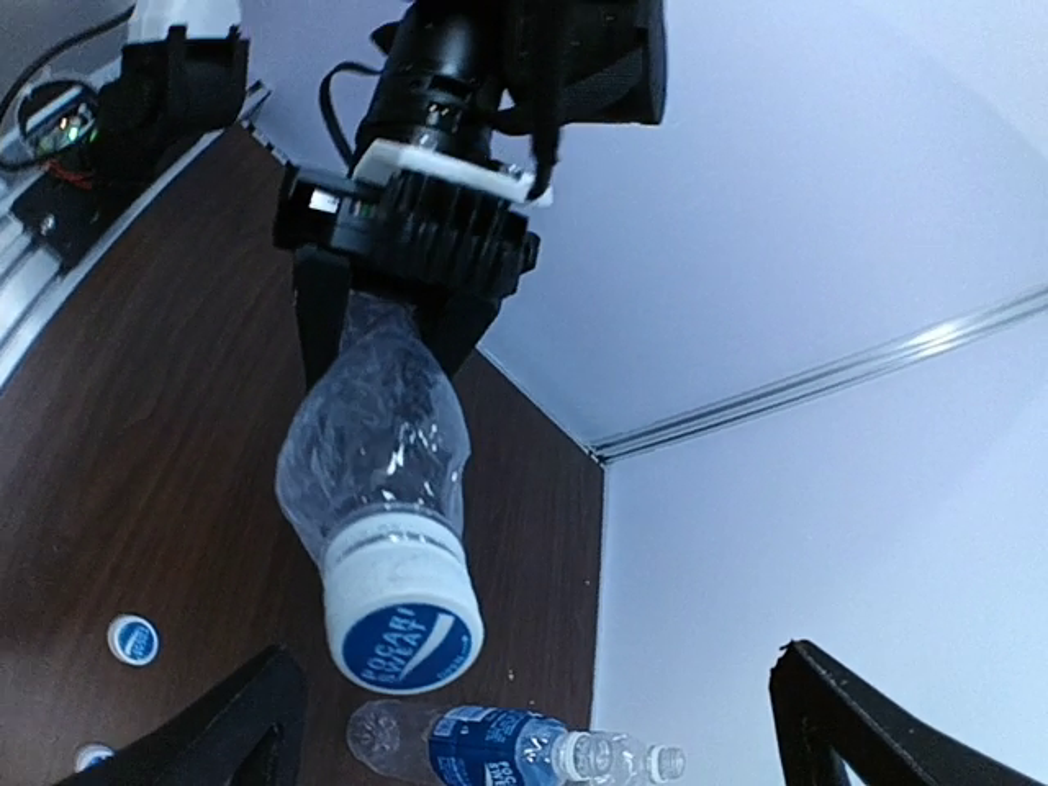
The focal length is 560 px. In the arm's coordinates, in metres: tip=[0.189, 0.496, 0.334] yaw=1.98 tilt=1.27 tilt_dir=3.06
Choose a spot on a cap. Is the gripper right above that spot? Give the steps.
Cap: at (405, 626)
Going straight down, the gripper lands at: (101, 647)
Error right in the image ≈ -0.021 m (as if seen from straight overhead; perspective puts the point's pixel right of the landing spot)
Error up in the image ≈ 0.010 m
Image right, in the arm's axes = (cos(yaw), sin(yaw)) = (cos(1.98), sin(1.98)) = (-0.398, 0.917)
Image up, in the arm's axes = (-sin(yaw), cos(yaw)) = (-0.917, -0.398)
Move = error right · image right + error up · image up = -0.021 · (-0.398, 0.917) + 0.010 · (-0.917, -0.398) = (-0.001, -0.023) m
Goal = tip + move = (0.189, 0.496) + (-0.001, -0.023) = (0.188, 0.473) m
Length of the move = √((-0.001)² + (-0.023)²) = 0.023 m
Lined up (within 0.02 m)? 0.023 ≥ 0.02, so no
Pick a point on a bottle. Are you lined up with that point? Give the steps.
Bottle: at (377, 446)
Going straight down, the gripper lands at: (101, 647)
Error right in the image ≈ -0.016 m (as if seen from straight overhead; perspective puts the point's pixel right of the landing spot)
Error up in the image ≈ 0.054 m
Image right, in the arm's axes = (cos(yaw), sin(yaw)) = (cos(1.98), sin(1.98)) = (-0.398, 0.917)
Image up, in the arm's axes = (-sin(yaw), cos(yaw)) = (-0.917, -0.398)
Move = error right · image right + error up · image up = -0.016 · (-0.398, 0.917) + 0.054 · (-0.917, -0.398) = (-0.043, -0.036) m
Goal = tip + move = (0.189, 0.496) + (-0.043, -0.036) = (0.146, 0.460) m
Length of the move = √((-0.043)² + (-0.036)²) = 0.056 m
Lined up (within 0.02 m)? 0.056 ≥ 0.02, so no
